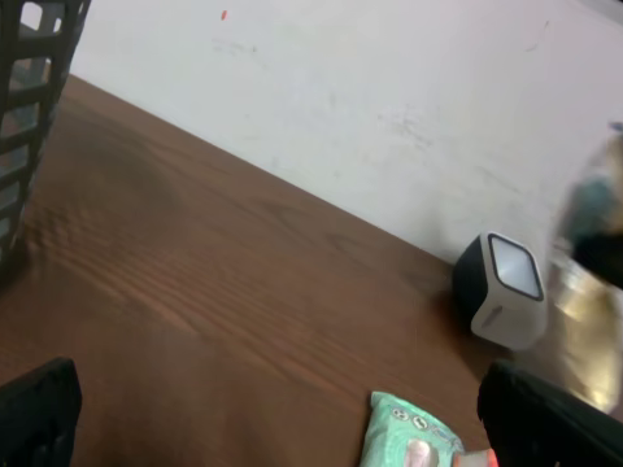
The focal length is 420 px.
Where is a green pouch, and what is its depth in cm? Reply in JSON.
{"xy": [410, 441], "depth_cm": 28.4}
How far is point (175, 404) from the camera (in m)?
0.27
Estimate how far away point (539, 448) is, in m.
0.07
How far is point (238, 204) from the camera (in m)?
0.50
